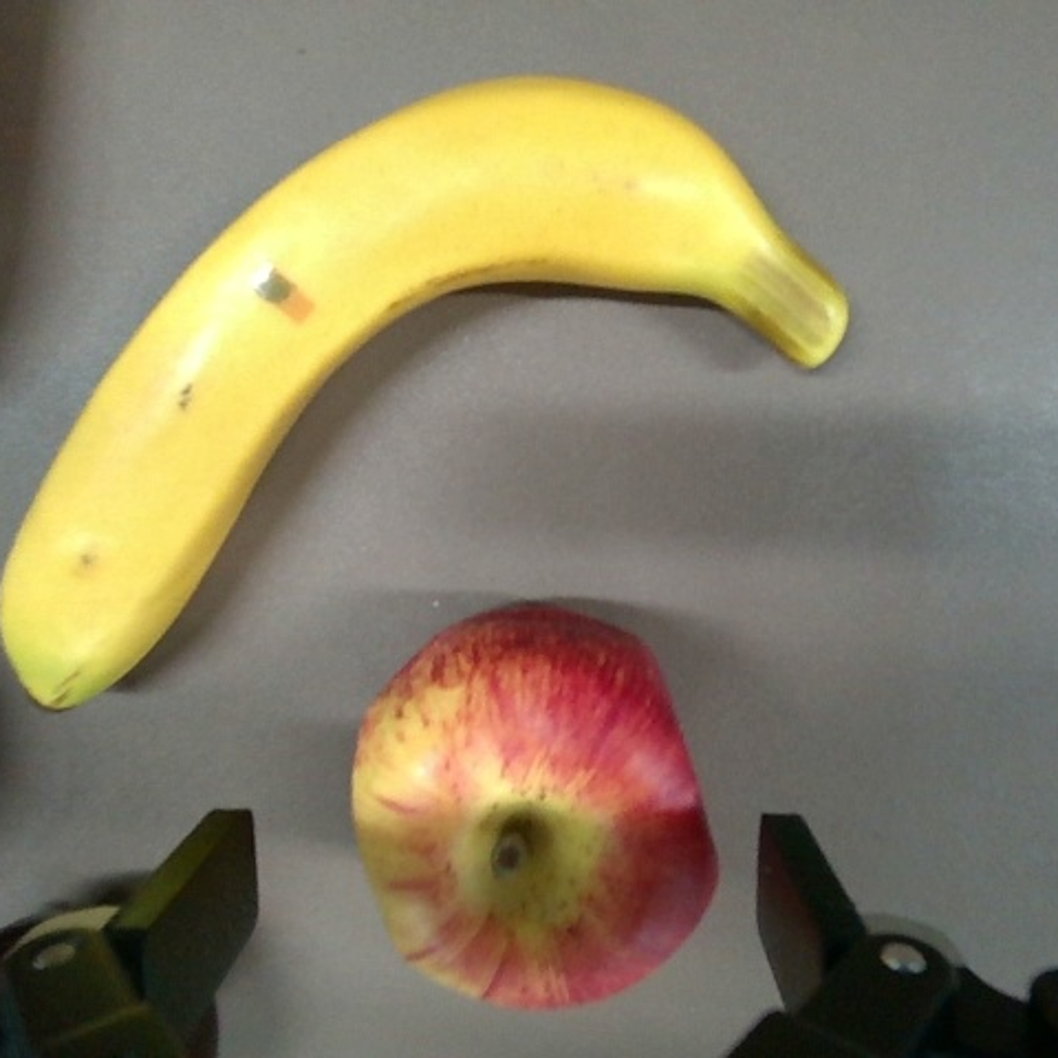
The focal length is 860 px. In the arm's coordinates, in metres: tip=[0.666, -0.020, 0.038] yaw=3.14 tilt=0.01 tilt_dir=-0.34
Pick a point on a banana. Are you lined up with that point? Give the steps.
Banana: pixel (378, 322)
Spot straight below the gripper: (506, 861)
Gap right in the image ~ -0.023 m
Gap up in the image ~ 0.104 m
Image right, in the arm's axes = (cos(yaw), sin(yaw)) = (cos(3.14), sin(3.14)) = (-1.000, 0.002)
Image up, in the arm's axes = (-sin(yaw), cos(yaw)) = (-0.002, -1.000)
Move = gap right * image right + gap up * image up = -0.023 * (-1.000, 0.002) + 0.104 * (-0.002, -1.000) = (0.023, -0.104) m
Goal = tip + move = (0.666, -0.020) + (0.023, -0.104) = (0.689, -0.124) m
Length of the move = sqrt(0.023**2 + (-0.104)**2) = 0.107 m
Lined up (within 0.02 m)? 0.107 >= 0.02, so no
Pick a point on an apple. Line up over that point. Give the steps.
Apple: pixel (527, 805)
Spot straight below the gripper: (506, 861)
Gap right in the image ~ 0.006 m
Gap up in the image ~ 0.019 m
Image right, in the arm's axes = (cos(yaw), sin(yaw)) = (cos(3.14), sin(3.14)) = (-1.000, 0.002)
Image up, in the arm's axes = (-sin(yaw), cos(yaw)) = (-0.002, -1.000)
Move = gap right * image right + gap up * image up = 0.006 * (-1.000, 0.002) + 0.019 * (-0.002, -1.000) = (-0.006, -0.019) m
Goal = tip + move = (0.666, -0.020) + (-0.006, -0.019) = (0.660, -0.039) m
Length of the move = sqrt((-0.006)**2 + (-0.019)**2) = 0.01992 m
Lined up before the move (within 0.02 m)? 0.01992 < 0.02, so yes
